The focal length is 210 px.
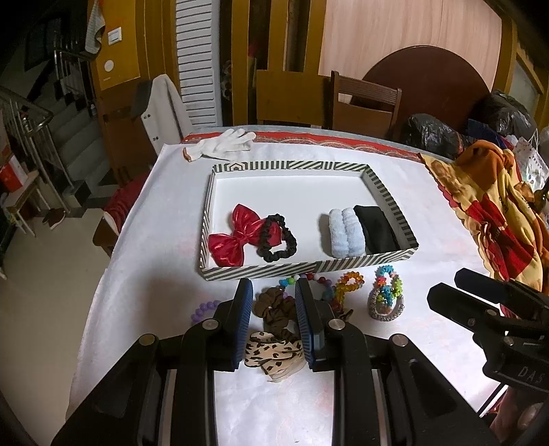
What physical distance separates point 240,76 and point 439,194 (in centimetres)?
98.1

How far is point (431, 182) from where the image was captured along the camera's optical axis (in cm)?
48.5

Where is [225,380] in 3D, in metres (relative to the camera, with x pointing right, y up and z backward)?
(-0.056, -0.171, -0.191)

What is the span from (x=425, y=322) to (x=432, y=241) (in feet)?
0.591

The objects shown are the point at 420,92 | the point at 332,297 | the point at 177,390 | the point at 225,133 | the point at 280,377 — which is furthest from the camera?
the point at 420,92

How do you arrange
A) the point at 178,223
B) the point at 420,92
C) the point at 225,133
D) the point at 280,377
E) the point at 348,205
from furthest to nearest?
1. the point at 420,92
2. the point at 225,133
3. the point at 348,205
4. the point at 178,223
5. the point at 280,377

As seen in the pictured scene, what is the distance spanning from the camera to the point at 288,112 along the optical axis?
36.46 inches

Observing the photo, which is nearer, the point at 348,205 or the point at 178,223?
the point at 178,223

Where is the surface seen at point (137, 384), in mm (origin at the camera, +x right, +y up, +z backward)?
(-44, -49, -42)

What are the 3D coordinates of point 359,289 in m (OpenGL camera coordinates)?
(0.120, -0.084, -0.275)

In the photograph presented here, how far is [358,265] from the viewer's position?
0.287 meters

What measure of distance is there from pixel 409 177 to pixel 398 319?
0.406 meters

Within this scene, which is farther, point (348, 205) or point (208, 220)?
point (348, 205)

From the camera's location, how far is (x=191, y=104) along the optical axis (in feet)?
2.988

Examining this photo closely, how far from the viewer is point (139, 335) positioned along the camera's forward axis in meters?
0.209

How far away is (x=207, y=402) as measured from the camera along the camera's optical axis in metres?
0.043

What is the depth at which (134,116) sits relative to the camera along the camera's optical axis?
725 millimetres

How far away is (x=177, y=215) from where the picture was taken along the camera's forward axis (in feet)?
1.132

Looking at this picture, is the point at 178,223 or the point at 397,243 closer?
the point at 397,243

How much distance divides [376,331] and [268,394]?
160 millimetres

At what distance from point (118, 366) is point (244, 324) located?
60 millimetres

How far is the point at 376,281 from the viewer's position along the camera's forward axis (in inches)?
11.09

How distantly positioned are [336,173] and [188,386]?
1.470 feet
